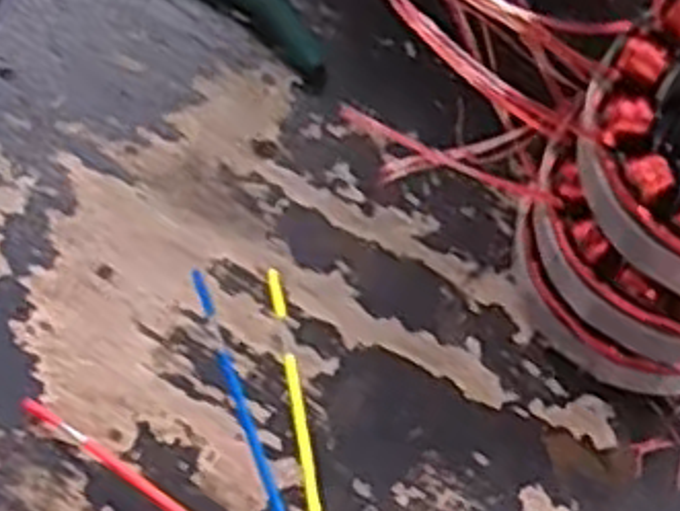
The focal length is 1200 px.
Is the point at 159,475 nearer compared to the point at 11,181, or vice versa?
the point at 159,475

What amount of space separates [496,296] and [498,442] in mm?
48

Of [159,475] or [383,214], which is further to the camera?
[383,214]

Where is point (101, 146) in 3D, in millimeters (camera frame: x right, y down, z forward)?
(-77, -35, 407)

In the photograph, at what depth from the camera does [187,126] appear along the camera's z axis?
41.2 cm

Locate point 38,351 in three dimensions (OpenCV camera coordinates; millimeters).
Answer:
(-91, 30, 374)

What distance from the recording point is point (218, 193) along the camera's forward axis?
0.401m

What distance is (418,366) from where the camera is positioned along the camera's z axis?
37.1 centimetres

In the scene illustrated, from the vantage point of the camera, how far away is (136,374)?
0.369 metres

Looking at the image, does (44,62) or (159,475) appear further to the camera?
(44,62)

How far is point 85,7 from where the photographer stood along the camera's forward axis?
42.8 centimetres

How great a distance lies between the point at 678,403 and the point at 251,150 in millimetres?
161

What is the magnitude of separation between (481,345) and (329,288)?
0.169 feet

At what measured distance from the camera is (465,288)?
15.00 inches

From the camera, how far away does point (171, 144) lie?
0.409m

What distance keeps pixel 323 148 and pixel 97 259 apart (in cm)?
8.2

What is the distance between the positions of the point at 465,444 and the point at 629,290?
76 millimetres

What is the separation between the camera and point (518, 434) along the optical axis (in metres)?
0.360

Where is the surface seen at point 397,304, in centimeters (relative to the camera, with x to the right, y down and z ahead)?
(1.8, 1.6, 38.0)

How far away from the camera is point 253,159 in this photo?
0.406 m
